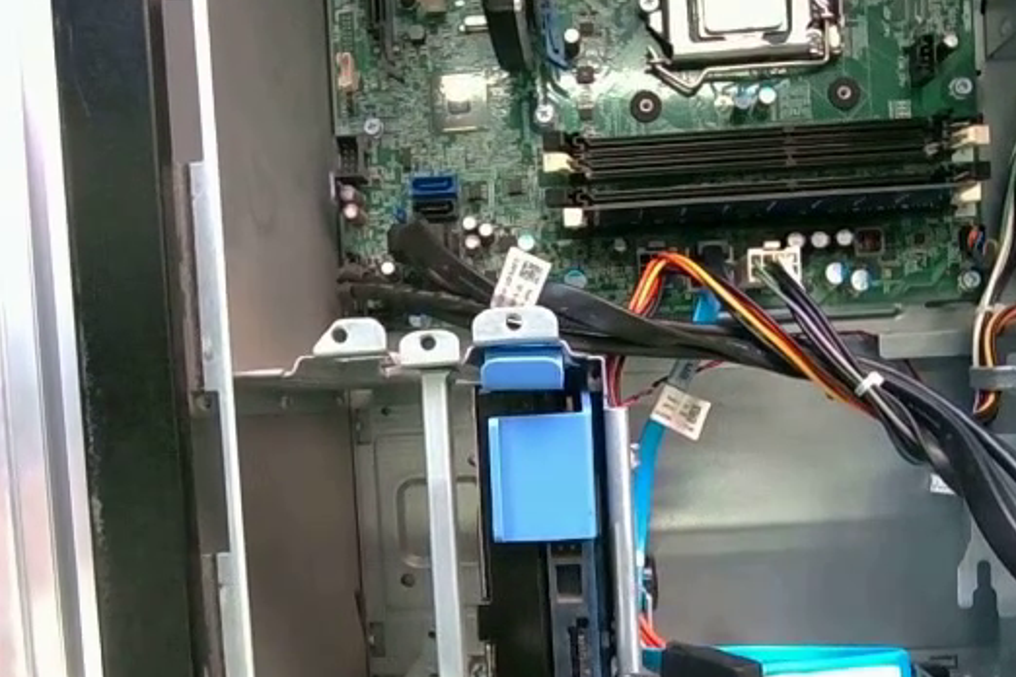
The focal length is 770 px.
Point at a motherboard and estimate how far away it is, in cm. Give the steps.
Location: (598, 111)
Endpoints: (335, 132), (987, 132)
Apparent span = 987 - 335 = 652 px
Real span: about 24.4 cm
Depth = focal length * real span / apparent span = 770 * 24.4 / 652 = 28.8 cm
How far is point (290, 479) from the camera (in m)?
0.246
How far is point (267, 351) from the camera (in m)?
0.215
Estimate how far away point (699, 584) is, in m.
0.320
